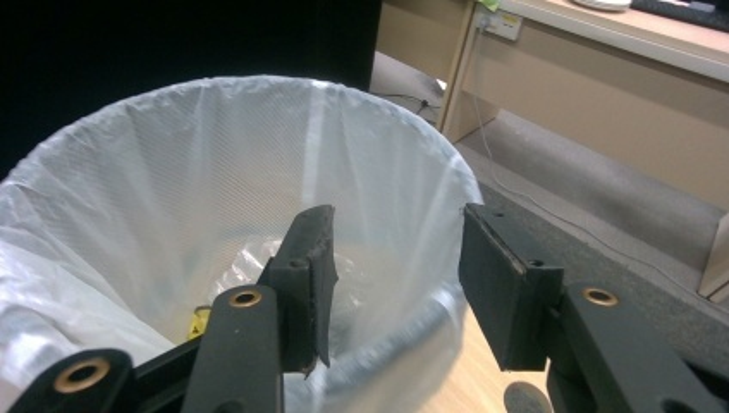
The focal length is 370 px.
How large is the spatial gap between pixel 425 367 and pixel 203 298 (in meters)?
0.233

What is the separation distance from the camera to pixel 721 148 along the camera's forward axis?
3.657 feet

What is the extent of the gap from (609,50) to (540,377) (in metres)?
1.196

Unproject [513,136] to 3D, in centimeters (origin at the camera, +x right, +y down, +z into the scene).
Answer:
(80.1, -37.7, 198.3)

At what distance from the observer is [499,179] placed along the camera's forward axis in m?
1.713

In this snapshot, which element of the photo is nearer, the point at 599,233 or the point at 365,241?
the point at 365,241

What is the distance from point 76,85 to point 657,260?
6.267ft

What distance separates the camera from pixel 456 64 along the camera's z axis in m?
1.556

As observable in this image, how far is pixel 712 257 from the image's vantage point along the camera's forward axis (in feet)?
4.682

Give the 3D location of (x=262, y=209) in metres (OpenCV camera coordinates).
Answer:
(-0.087, 0.001, 0.322)

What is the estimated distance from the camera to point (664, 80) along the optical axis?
44.33 inches

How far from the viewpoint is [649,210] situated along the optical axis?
1651 mm

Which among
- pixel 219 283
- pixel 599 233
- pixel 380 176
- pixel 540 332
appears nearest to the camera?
pixel 540 332

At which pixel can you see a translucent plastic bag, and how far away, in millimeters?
(215, 172), 288 millimeters

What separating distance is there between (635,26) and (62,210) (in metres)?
1.481

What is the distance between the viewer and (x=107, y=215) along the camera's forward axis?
0.741 ft

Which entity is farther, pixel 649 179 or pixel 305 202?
pixel 649 179

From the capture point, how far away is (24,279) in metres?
0.147
